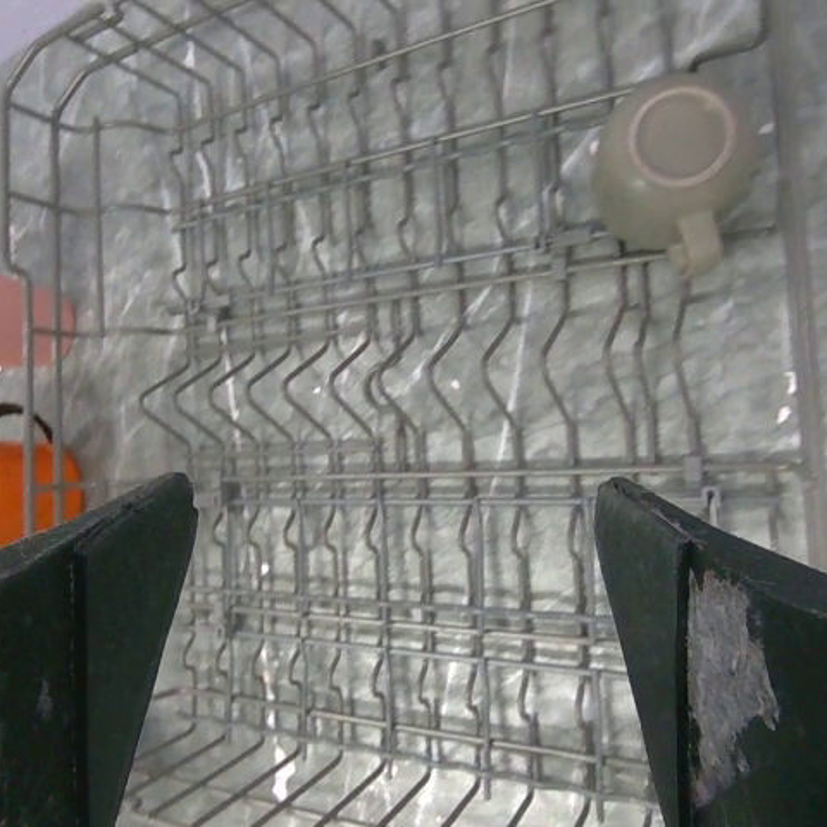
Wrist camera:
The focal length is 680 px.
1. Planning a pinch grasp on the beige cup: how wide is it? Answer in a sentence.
I'd put it at 6.2 cm.
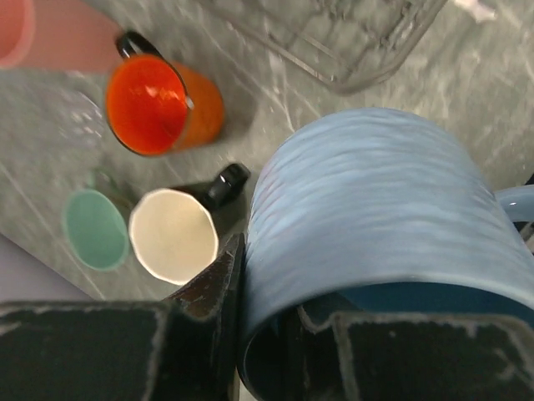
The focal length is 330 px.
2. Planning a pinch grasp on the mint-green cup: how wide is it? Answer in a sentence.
I'd put it at 8.9 cm.
